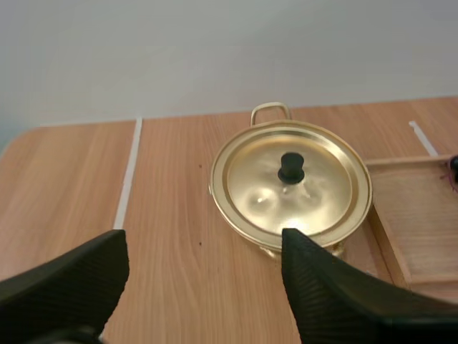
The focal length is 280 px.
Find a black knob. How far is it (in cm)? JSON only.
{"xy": [291, 172], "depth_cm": 28.1}
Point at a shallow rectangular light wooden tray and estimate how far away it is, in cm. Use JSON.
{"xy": [413, 211], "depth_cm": 33.7}
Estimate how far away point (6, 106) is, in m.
0.449
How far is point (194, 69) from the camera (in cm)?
41.7
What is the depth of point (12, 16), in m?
0.345
